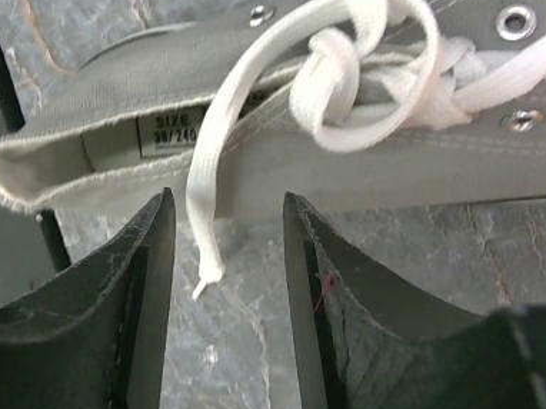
> Is the gripper to the right or left of the knot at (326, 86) in the image?
Left.
> So in this shot, is the knot right or left of the grey sneaker?
Left.
